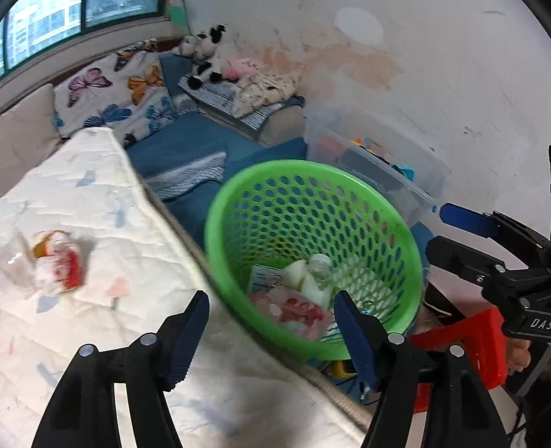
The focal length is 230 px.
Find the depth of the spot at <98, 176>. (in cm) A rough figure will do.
The camera is 26 cm from the spot at <98, 176>.

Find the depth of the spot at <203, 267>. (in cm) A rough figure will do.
The camera is 21 cm from the spot at <203, 267>.

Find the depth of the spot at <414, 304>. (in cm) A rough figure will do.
The camera is 22 cm from the spot at <414, 304>.

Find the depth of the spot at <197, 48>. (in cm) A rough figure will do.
The camera is 89 cm from the spot at <197, 48>.

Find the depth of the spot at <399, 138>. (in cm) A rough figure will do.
The camera is 70 cm from the spot at <399, 138>.

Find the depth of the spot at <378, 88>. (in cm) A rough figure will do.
The camera is 66 cm from the spot at <378, 88>.

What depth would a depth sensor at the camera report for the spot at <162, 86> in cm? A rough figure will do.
Its depth is about 89 cm.

